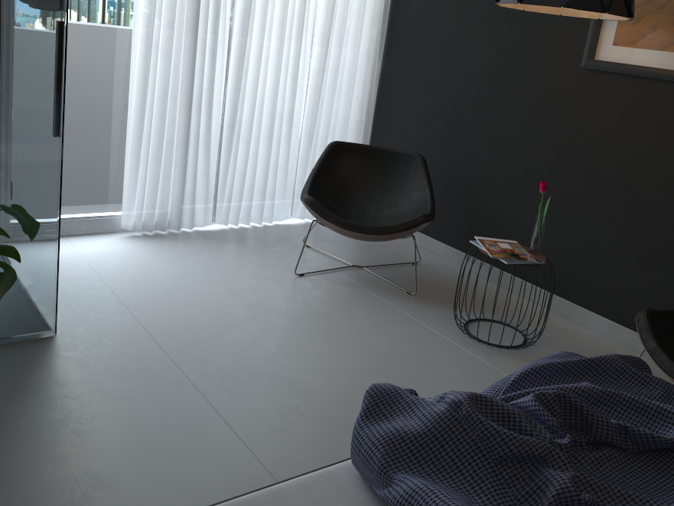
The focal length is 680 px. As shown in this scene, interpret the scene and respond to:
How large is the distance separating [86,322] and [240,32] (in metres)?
2.04

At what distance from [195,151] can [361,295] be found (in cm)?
140

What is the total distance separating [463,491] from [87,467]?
1.25 metres

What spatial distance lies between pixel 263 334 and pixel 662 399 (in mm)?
1770

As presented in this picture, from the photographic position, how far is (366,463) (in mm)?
1447

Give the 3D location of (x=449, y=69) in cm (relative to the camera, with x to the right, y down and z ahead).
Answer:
(72, -117, 427)

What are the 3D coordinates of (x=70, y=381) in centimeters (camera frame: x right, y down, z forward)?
(-98, 47, 251)

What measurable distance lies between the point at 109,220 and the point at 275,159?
3.78ft

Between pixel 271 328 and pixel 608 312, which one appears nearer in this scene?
pixel 271 328

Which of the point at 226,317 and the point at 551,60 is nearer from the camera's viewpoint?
the point at 226,317

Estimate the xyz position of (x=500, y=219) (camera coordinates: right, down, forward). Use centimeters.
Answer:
(98, -20, 407)

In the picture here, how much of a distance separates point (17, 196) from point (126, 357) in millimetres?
759

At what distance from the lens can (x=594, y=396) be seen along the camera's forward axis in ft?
5.47

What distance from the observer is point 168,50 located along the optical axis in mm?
3791

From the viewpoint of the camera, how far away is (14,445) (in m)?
2.14

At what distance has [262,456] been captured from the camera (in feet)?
7.44

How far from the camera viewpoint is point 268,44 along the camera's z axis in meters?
4.18

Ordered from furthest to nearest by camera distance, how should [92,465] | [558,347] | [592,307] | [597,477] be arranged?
1. [592,307]
2. [558,347]
3. [92,465]
4. [597,477]

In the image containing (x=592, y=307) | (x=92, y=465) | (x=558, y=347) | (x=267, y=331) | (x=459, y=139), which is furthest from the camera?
(x=459, y=139)

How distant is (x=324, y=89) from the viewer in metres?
4.54

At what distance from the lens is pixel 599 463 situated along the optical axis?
60.7 inches

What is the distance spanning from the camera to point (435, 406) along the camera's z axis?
1497mm

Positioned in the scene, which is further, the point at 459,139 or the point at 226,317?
the point at 459,139
